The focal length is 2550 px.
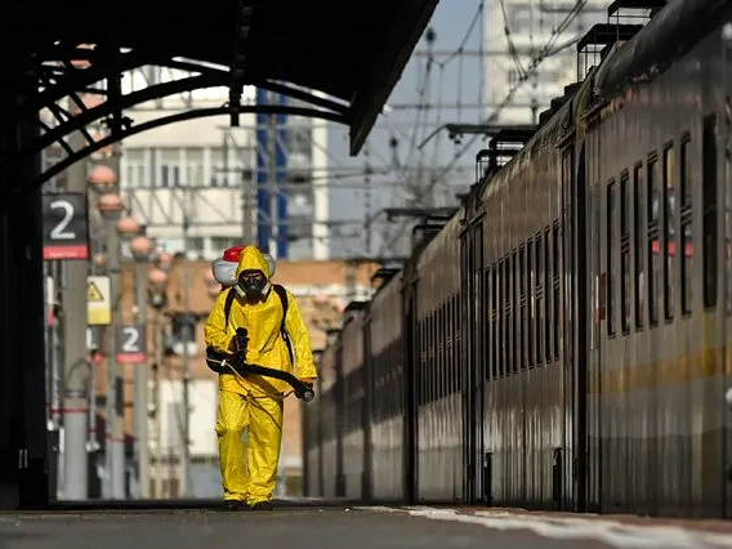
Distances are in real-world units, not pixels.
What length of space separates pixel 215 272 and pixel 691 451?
7.01 metres

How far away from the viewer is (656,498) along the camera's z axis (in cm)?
1118

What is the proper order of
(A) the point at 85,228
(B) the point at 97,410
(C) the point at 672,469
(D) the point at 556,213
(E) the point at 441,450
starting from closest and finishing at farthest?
(C) the point at 672,469 < (D) the point at 556,213 < (E) the point at 441,450 < (A) the point at 85,228 < (B) the point at 97,410

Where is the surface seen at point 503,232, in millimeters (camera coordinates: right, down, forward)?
(977, -298, 18122)

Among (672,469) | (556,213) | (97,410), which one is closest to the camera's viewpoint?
(672,469)

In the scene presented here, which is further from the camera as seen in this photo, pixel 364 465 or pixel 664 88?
pixel 364 465

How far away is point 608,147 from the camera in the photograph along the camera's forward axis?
12.8 metres

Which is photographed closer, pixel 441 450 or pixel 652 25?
pixel 652 25

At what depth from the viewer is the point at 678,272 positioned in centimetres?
1073

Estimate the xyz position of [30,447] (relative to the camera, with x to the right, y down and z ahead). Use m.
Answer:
(-3.70, 1.91, 28.09)

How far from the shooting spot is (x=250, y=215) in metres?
63.6

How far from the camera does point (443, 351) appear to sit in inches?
918

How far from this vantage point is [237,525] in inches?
460

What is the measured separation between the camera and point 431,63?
47778 mm

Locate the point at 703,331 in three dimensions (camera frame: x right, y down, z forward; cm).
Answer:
(135, 23, 1022)

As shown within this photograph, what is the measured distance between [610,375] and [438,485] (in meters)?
10.8

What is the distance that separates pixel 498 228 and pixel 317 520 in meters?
6.45

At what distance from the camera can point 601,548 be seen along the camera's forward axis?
734 centimetres

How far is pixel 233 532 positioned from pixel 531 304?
6.10 metres

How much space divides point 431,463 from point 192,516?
10.4 metres

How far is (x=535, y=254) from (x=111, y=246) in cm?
3163

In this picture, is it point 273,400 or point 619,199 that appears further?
point 273,400

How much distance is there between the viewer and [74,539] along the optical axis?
9.60 meters
